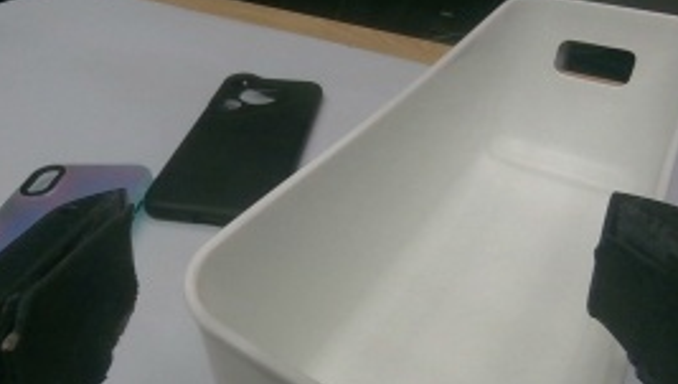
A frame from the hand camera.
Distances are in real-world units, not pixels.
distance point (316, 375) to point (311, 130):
7.6 inches.
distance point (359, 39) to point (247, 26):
4.4 inches.
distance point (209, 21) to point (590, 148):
14.9 inches.
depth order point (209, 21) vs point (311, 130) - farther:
Point (209, 21).
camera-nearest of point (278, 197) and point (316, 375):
Point (278, 197).
